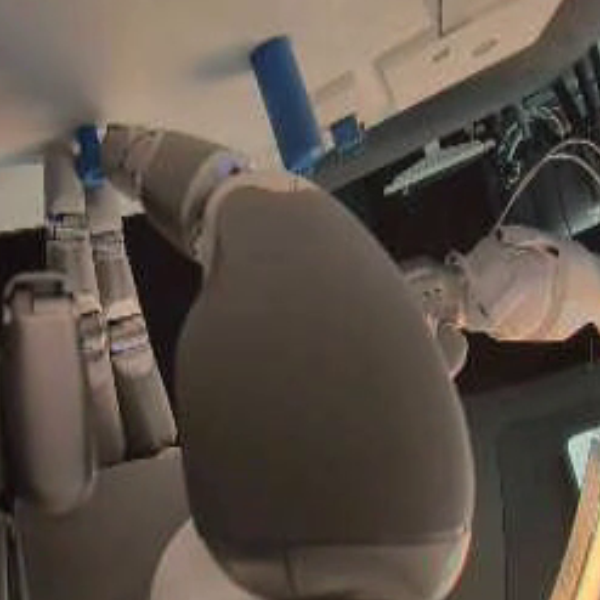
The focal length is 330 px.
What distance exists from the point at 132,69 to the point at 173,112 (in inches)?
1.57

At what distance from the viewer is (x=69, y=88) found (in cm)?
7.3

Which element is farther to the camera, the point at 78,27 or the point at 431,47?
the point at 431,47

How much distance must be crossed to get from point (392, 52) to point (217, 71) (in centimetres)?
12.4

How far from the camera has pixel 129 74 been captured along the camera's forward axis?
85mm

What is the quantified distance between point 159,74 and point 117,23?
3.1cm

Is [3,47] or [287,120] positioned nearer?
[3,47]

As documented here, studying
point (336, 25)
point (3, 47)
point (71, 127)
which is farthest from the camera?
point (336, 25)

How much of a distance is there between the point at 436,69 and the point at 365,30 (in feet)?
0.355

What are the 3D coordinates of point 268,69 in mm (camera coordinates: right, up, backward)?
(-7, 64, -104)

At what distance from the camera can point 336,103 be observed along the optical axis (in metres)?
0.212

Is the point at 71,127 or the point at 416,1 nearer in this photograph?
the point at 71,127

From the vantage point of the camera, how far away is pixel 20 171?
95 mm

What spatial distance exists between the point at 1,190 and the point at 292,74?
0.439 ft

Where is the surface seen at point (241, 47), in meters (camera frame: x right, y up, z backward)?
(-0.017, 0.075, -0.107)

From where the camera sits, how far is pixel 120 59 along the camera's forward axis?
0.251 ft

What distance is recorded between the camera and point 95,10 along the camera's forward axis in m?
0.056

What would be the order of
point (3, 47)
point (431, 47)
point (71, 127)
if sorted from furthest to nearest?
point (431, 47) → point (71, 127) → point (3, 47)

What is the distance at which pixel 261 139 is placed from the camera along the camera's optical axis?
0.222 metres

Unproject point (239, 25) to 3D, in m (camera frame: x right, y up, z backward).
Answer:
(-0.016, 0.075, -0.095)

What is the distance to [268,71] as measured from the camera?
0.104 meters

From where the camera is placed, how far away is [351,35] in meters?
0.143
